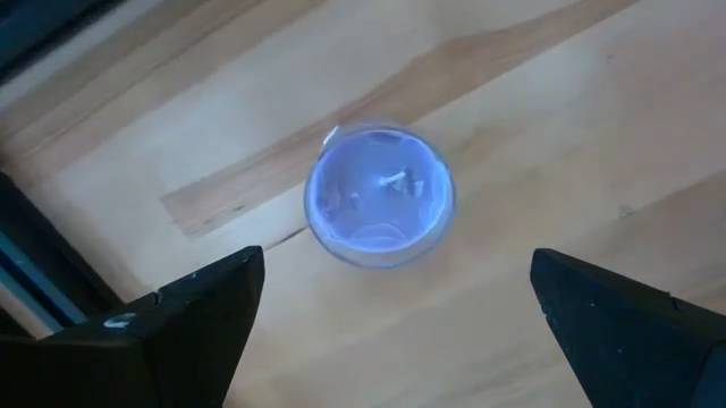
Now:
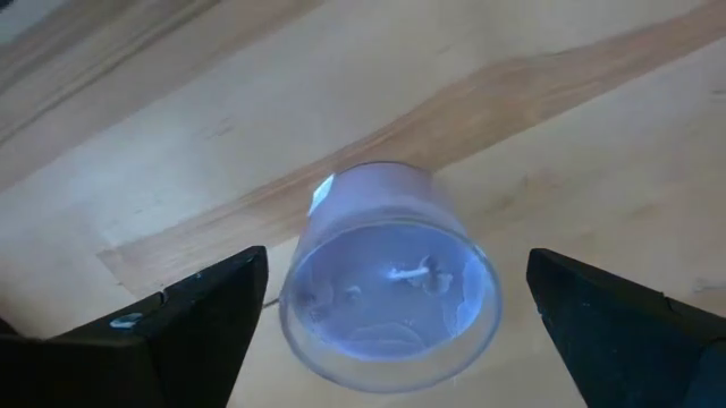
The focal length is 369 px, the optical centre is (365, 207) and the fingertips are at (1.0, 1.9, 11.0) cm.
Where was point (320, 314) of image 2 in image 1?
[331, 217]
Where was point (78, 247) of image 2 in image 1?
[146, 192]
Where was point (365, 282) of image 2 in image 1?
[362, 190]
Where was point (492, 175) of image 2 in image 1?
[454, 123]
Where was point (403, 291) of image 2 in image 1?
[389, 196]
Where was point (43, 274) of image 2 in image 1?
[117, 216]
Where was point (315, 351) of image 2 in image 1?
[332, 244]
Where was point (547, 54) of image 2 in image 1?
[485, 33]
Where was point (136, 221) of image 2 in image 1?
[192, 169]
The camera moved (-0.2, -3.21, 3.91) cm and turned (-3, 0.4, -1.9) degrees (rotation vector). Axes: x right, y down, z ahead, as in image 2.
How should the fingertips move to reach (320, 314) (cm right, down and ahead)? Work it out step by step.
Same point in image 1: (331, 217)
Lens distortion: small
Corrected for the turn = (331, 217) rotated by (3, -0.4, 1.9) degrees = (328, 197)
Disparity in y = 197 - 314 = -117 px
Pixels from centre = 197 - 207 = -10 px
Depth = (focal length * move down - pixels from centre * move ahead) / disparity = (369 * (-3.21) - (-10) * 3.91) / (-117) = (-1184.49 - (-39.1)) / (-117) = -1145.39 / (-117) = 9.8 cm
Right of the camera = (x - centre x) * depth / focal length = (320 - 365) * 9.8 / 369 = -1.2 cm
Down from the camera = (y - centre y) * depth / focal length = (314 - 207) * 9.8 / 369 = 2.8 cm
From the fingertips = (right, down, depth) - fingertips = (-1.2, 2.8, 9.8) - (1.0, 1.9, 11.0) = (-2.2, 0.9, -1.2) cm
Is that point where the fingertips would close? maybe
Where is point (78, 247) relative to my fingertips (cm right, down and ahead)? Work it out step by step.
Same point in image 1: (146, 192)
Lens distortion: small
Corrected for the turn = (146, 192) rotated by (3, -0.4, 1.9) degrees = (143, 165)
Disparity in y = 165 - 247 = -82 px
Pixels from centre = 165 - 207 = -42 px
Depth = (focal length * move down - pixels from centre * move ahead) / disparity = (369 * (-3.21) - (-42) * 3.91) / (-82) = (-1184.49 - (-164.22)) / (-82) = -1020.27 / (-82) = 12.4 cm
Right of the camera: about -9.8 cm
Down from the camera: about 1.4 cm
From the fingertips = (right, down, depth) - fingertips = (-9.8, 1.4, 12.4) - (1.0, 1.9, 11.0) = (-10.8, -0.5, 1.4) cm
Is that point where the fingertips would close? no
